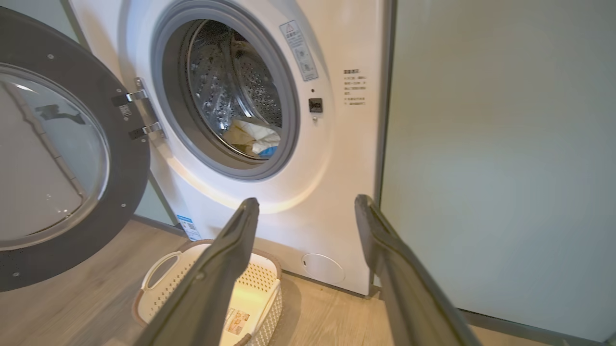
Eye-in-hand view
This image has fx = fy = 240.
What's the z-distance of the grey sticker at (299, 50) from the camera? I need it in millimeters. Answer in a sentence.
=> Measured from the camera, the grey sticker at (299, 50) is 321 mm away.
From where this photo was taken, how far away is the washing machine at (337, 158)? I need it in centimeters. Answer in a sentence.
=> Looking through the camera, the washing machine at (337, 158) is about 38 cm away.
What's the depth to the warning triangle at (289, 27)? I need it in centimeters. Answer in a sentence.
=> Relative to the camera, the warning triangle at (289, 27) sits at a depth of 31 cm.
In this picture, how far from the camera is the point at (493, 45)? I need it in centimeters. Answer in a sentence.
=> From where the picture was taken, the point at (493, 45) is about 23 cm away.
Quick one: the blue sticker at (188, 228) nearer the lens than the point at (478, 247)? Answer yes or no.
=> No
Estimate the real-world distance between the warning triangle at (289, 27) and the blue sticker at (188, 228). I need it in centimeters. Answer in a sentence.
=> From the warning triangle at (289, 27) to the blue sticker at (188, 228) it is 67 cm.
